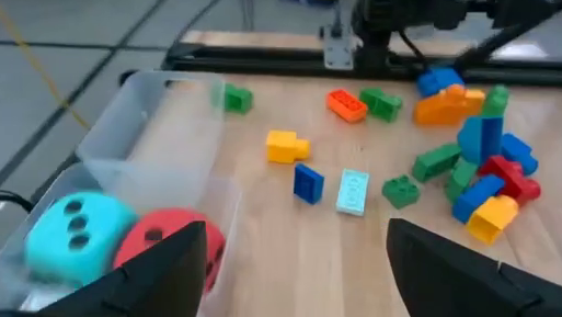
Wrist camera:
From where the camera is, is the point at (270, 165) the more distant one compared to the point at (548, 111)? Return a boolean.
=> False
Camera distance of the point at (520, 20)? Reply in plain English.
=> I'd say 34.9 centimetres.
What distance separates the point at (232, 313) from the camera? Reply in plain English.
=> Its depth is about 34.0 centimetres.
